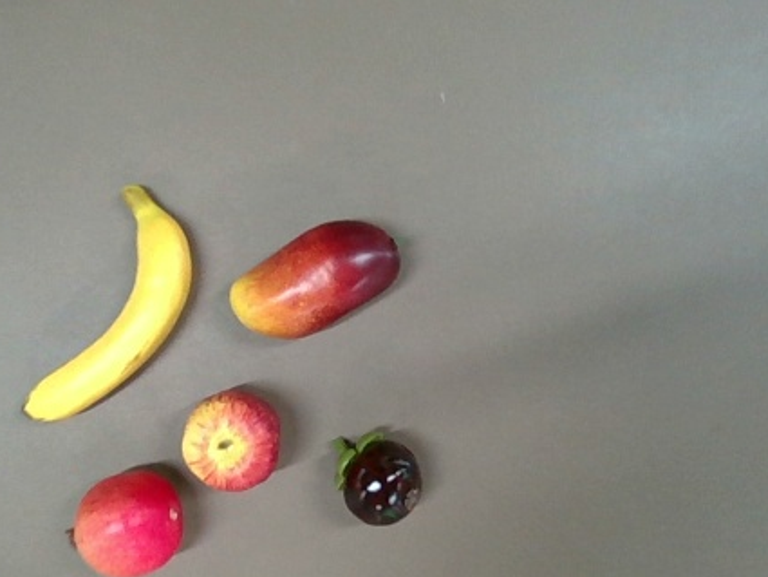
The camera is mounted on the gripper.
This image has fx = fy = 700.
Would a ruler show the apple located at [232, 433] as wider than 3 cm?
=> Yes.
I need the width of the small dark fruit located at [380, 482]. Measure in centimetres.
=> About 5.9 cm.
